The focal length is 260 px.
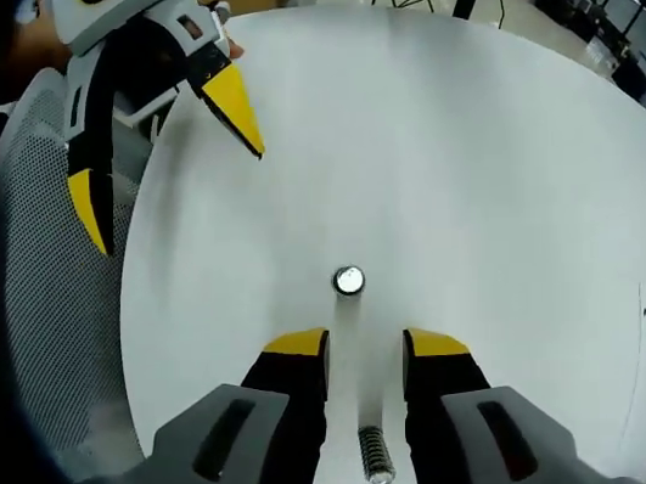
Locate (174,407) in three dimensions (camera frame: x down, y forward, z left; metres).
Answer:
(0.133, 0.149, 0.123)

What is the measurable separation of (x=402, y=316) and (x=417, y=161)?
0.119 m

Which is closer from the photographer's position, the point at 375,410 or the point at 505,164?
the point at 375,410

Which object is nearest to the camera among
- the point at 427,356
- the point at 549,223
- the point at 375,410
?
the point at 427,356

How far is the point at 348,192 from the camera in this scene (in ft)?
0.602

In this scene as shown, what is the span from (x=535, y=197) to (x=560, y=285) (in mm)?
83

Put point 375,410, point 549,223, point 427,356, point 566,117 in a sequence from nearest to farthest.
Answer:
point 427,356 → point 375,410 → point 549,223 → point 566,117

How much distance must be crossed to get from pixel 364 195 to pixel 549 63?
431 millimetres

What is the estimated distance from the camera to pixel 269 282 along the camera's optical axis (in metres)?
0.170

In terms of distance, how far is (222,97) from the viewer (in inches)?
4.41

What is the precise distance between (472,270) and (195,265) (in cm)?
20.2

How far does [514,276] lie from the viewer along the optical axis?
155 millimetres

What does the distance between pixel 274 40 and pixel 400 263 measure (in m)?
0.304

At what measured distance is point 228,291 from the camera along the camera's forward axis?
0.171 metres

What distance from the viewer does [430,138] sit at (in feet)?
0.629

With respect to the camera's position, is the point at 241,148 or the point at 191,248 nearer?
the point at 191,248

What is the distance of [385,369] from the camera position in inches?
5.86

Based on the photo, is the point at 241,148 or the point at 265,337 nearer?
the point at 265,337

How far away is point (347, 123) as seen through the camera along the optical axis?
20.1cm

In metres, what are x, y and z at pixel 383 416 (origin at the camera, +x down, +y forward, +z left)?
(0.117, 0.139, -0.036)

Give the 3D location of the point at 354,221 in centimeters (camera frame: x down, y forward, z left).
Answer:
(-1.4, 17.7, -2.2)

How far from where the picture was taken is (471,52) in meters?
0.226

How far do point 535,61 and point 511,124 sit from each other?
8.54 inches
